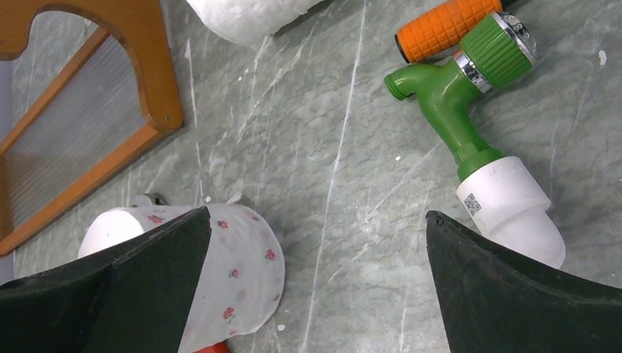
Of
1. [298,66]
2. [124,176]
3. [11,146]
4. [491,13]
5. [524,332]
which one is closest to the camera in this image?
[524,332]

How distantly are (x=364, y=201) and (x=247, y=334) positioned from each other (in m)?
0.169

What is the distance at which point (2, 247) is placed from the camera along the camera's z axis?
0.624 meters

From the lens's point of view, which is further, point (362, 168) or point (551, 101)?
point (362, 168)

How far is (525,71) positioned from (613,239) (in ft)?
0.332

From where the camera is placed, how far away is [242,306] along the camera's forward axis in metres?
0.275

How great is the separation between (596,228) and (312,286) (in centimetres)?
19.5

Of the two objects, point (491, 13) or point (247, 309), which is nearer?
point (491, 13)

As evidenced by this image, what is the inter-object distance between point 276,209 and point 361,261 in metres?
0.090

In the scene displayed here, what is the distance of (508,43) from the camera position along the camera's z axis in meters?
0.187

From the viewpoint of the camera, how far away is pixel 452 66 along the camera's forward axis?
0.688 feet

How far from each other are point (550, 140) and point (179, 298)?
208mm

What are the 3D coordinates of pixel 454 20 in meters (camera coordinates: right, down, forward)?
(0.087, -0.094, 0.216)

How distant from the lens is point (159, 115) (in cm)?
37.8

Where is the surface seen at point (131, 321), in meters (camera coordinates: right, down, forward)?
(-0.046, 0.037, 0.096)

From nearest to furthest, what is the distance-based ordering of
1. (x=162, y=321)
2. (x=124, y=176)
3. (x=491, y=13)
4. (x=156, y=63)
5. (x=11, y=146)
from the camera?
(x=162, y=321) < (x=491, y=13) < (x=156, y=63) < (x=124, y=176) < (x=11, y=146)

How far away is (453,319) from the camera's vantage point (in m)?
0.113

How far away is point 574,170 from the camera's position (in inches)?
7.78

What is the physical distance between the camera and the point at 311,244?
0.981 ft

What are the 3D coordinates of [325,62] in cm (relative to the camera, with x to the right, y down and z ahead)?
(1.2, -9.2, 29.9)

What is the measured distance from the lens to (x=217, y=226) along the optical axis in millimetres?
273

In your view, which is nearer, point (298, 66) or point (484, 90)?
point (484, 90)

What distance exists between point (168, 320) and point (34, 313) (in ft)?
0.179
